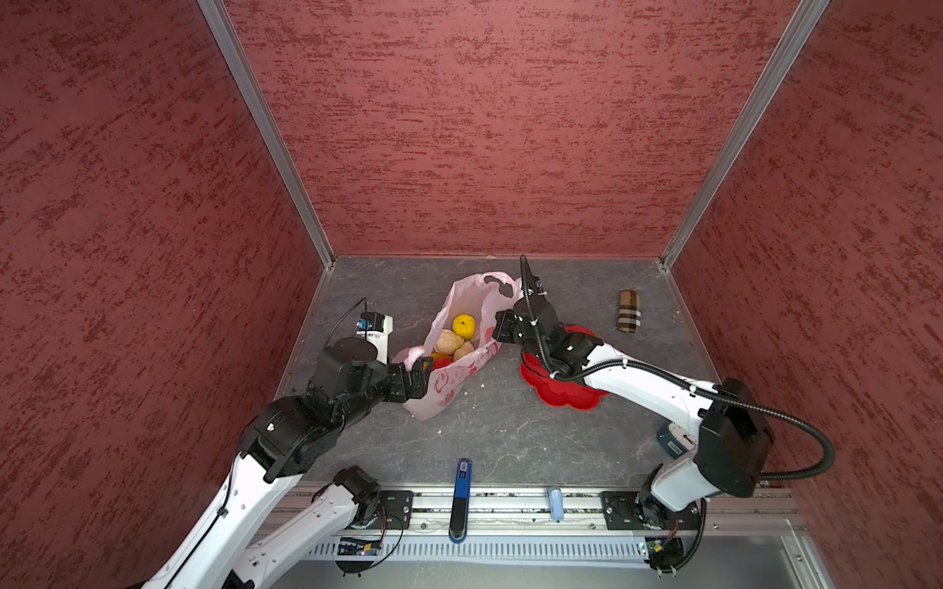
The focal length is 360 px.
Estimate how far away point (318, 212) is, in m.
1.134
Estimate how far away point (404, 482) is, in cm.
79.6
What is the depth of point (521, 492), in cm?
79.1
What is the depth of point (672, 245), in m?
1.210
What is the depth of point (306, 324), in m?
1.123
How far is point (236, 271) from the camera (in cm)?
81.1
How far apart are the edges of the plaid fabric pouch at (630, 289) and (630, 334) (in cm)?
15.6
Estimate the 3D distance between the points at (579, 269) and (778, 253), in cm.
52.9
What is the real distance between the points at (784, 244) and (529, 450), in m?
0.746
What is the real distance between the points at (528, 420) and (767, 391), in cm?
56.8
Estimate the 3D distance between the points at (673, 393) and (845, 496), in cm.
51.4
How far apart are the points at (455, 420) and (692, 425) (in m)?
0.559
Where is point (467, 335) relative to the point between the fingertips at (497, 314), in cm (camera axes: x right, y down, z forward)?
-7.7, 7.0, 16.0
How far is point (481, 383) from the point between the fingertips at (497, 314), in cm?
22.4
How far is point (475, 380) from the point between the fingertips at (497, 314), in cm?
22.4
